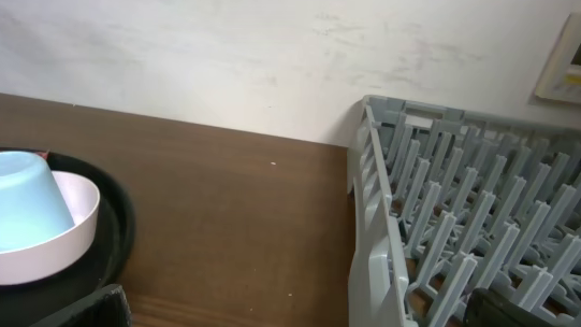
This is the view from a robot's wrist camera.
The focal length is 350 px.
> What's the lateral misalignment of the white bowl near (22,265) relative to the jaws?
left 0.206m
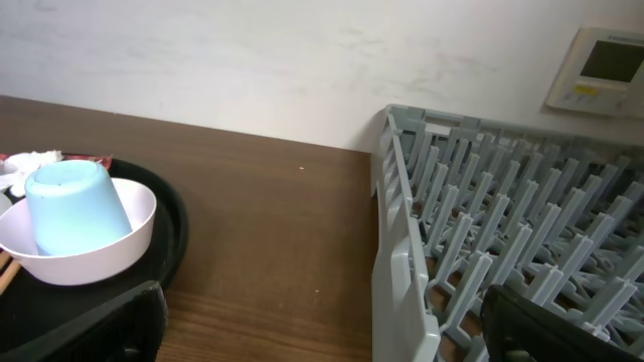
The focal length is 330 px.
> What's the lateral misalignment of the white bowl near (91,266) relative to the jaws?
left 0.195m
